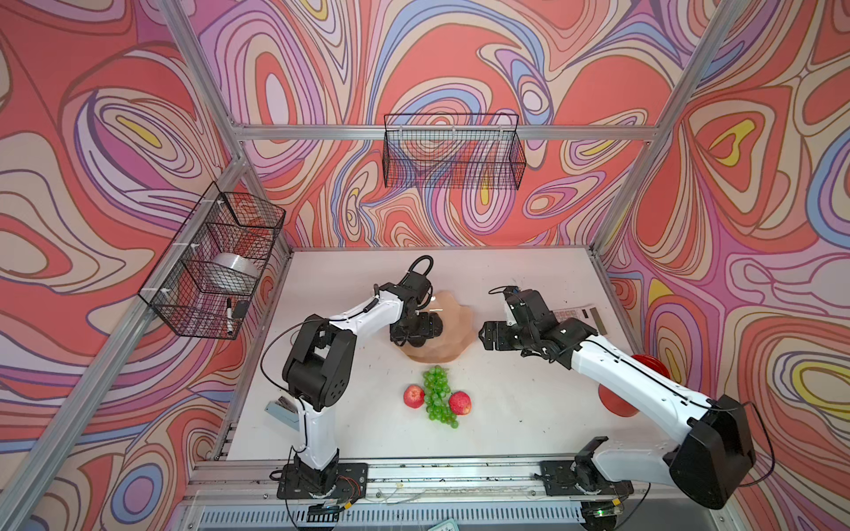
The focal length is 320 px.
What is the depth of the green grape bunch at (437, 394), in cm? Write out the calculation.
Edges: (431, 366), (443, 421)
Real span ≈ 13.9 cm
Span in pixels = √((443 − 431)² + (421 − 366)²) = 56 px
Depth = focal length × real span ÷ span in pixels = 320 × 13.9 ÷ 56 = 79.4 cm
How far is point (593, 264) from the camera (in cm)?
122.3
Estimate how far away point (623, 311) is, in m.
1.123
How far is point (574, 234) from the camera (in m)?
1.256
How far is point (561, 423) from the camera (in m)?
0.838
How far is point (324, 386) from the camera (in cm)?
50.2
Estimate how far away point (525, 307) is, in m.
0.631
